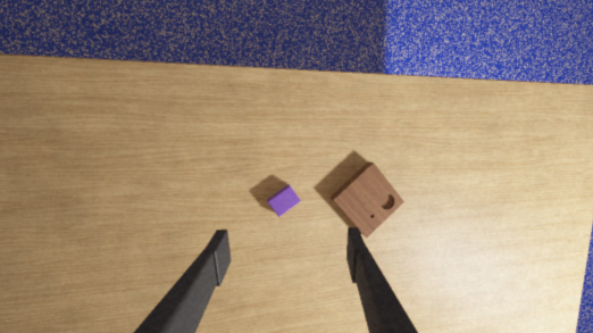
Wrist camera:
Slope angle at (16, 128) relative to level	0 deg
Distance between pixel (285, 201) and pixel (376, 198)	14.0 cm
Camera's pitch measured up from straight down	11 deg
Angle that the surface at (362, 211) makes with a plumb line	90 deg
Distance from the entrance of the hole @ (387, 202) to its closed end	0.7 cm
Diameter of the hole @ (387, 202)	2.5 cm
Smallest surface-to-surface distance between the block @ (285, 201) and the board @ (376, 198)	4.7 cm
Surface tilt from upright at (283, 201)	90 deg
